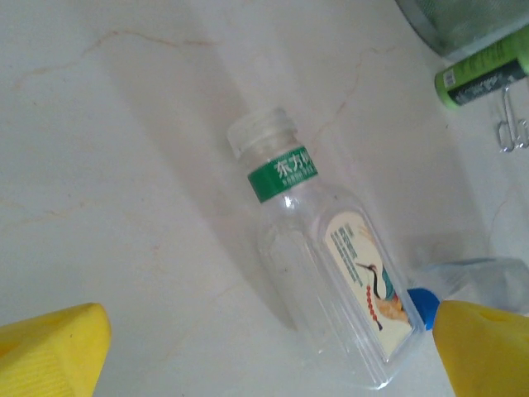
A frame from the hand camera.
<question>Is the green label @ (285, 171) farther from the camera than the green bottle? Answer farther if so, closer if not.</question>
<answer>closer</answer>
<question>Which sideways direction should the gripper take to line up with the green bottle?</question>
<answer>right</answer>
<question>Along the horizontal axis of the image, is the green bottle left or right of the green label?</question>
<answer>right</answer>
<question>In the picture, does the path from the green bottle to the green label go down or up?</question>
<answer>down</answer>
